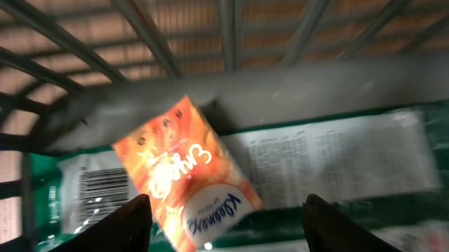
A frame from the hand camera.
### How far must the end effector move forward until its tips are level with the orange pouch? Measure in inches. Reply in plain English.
Looking down the gripper's axis, the fingertips are behind the orange pouch by 1.1 in.

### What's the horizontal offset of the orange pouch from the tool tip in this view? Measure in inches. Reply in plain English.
Lining my fingers up with the orange pouch takes a sideways move of 0.9 in left.

